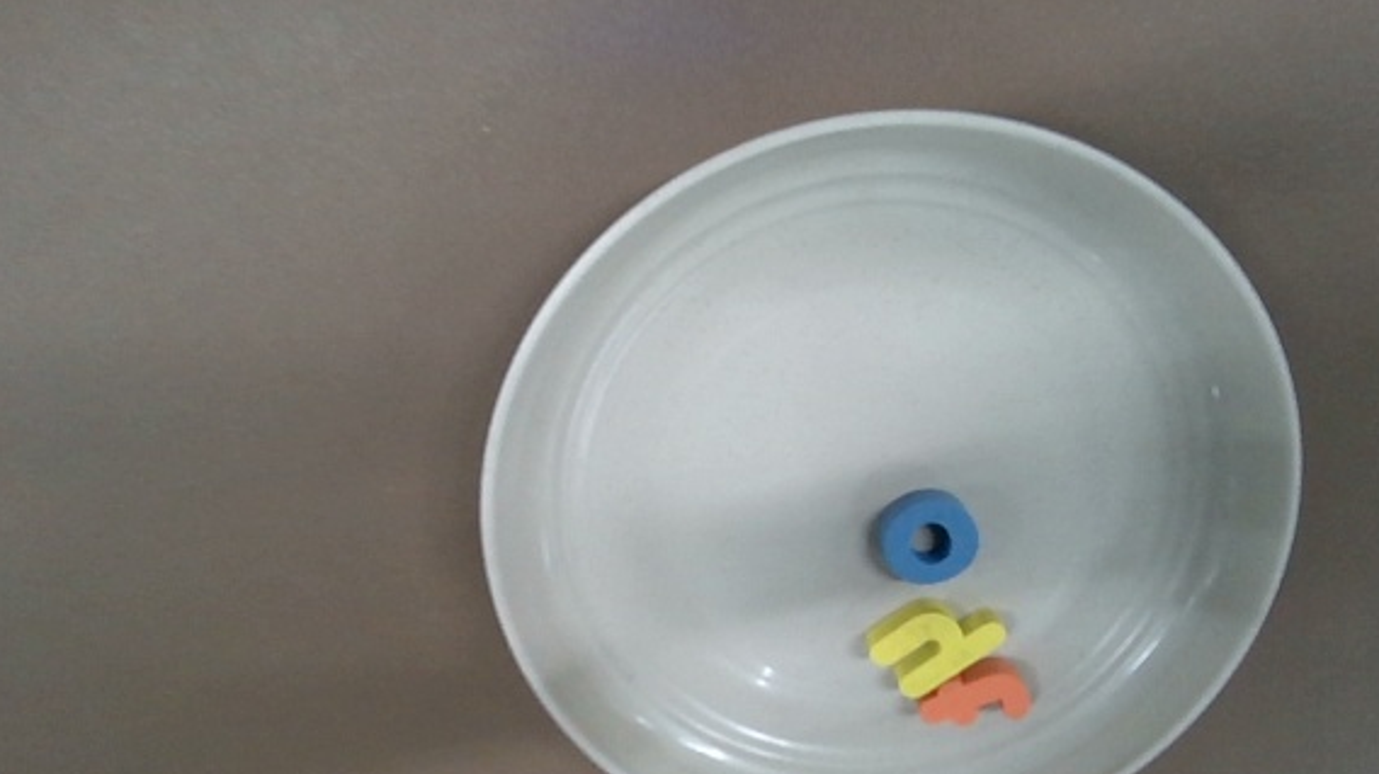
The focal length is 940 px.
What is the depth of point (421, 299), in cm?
23.4
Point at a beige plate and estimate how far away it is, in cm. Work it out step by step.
Location: (678, 384)
Opposite edges: (488, 582), (1292, 386)
Size in the image = √((1292 - 488)² + (582 - 386)²) = 828 px
Actual size ≈ 19.5 cm
Distance = focal length · actual size / size in the image = 940 · 19.5 / 828 = 22.1 cm
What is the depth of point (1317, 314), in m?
0.232
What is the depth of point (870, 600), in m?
0.258
